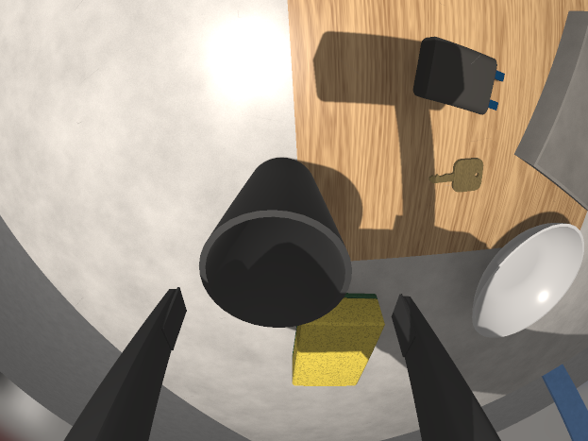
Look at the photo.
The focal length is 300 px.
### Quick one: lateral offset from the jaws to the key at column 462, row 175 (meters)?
About 0.132 m to the right, I think.

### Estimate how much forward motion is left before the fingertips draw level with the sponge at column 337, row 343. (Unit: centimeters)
It's 7.3 cm.

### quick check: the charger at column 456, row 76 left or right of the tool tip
Looks like right.

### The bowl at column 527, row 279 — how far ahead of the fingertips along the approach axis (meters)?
Still 0.110 m.

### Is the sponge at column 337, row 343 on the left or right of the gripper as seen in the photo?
Right, judging by the image.

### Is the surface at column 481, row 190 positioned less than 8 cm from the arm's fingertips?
Nope

